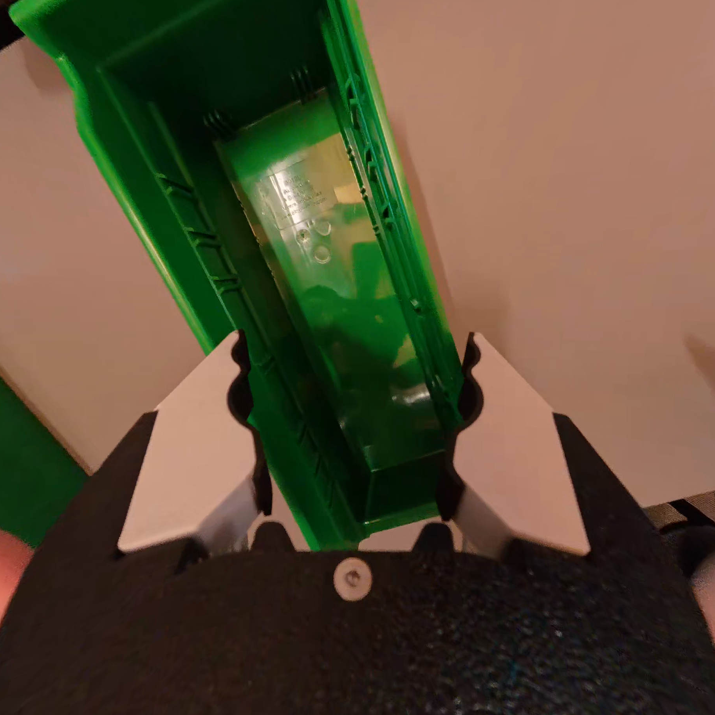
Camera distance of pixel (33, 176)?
approx. 0.261m
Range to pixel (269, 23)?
approx. 0.138m
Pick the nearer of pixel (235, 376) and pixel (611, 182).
pixel (235, 376)
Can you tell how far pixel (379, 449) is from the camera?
approx. 0.258m
